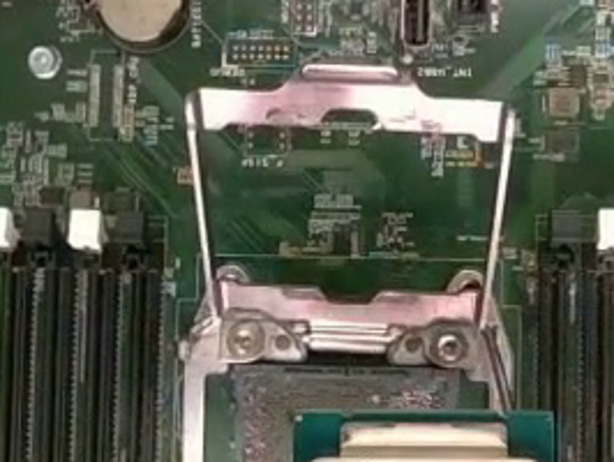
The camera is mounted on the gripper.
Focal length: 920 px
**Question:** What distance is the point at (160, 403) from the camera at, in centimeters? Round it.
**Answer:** Roughly 22 centimeters.

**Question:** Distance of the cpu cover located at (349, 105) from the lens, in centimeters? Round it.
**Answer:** Depth: 21 centimeters.

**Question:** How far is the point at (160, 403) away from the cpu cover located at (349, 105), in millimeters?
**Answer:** Somewhere around 82 millimeters.

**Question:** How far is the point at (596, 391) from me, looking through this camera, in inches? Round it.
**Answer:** That's 8 inches.

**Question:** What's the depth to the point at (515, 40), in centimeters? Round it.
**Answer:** Approximately 21 centimeters.

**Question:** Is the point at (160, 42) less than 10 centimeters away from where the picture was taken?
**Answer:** Nope

